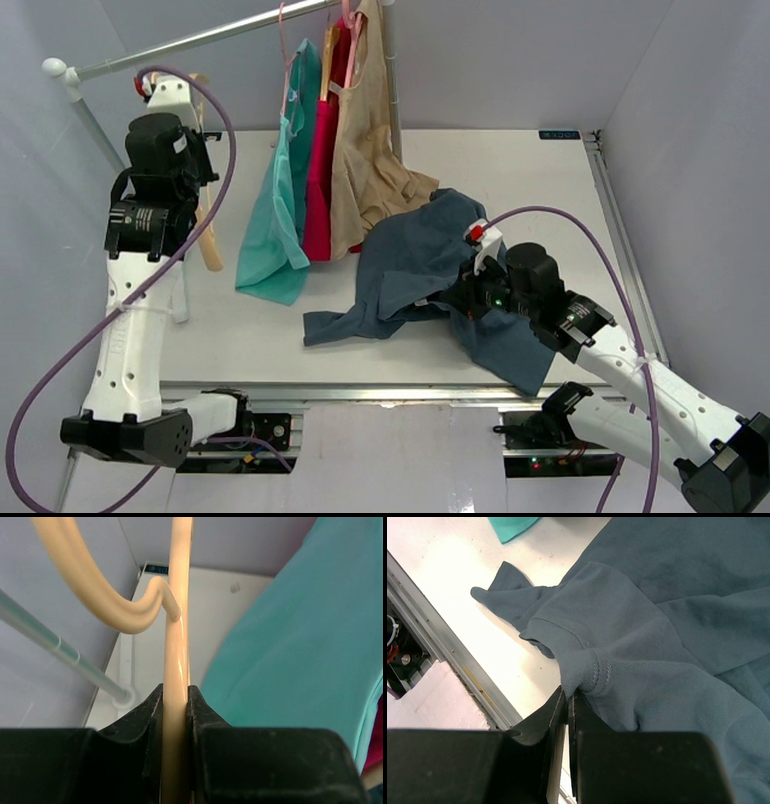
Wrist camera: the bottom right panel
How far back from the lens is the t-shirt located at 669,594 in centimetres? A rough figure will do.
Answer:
Roughly 27 centimeters
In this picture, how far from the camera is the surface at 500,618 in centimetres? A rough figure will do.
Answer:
Roughly 38 centimeters
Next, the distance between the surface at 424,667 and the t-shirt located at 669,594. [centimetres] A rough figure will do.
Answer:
Roughly 42 centimeters
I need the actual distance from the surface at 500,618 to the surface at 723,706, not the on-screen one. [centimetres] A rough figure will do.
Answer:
Roughly 33 centimeters
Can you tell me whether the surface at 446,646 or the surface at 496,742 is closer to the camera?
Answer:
The surface at 496,742
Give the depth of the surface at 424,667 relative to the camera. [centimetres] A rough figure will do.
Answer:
Roughly 41 centimeters
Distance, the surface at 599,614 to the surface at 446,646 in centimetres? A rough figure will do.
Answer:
Roughly 31 centimeters
